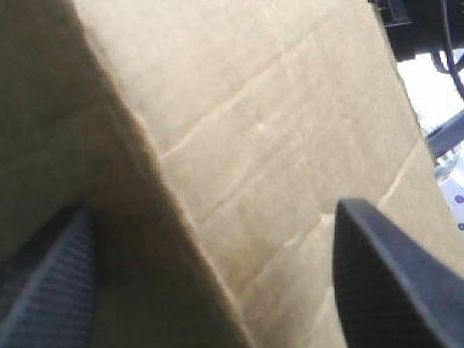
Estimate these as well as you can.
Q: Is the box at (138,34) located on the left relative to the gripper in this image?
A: yes
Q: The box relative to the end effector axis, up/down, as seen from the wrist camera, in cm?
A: up by 4.1
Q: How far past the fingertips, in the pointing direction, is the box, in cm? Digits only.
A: 1.0
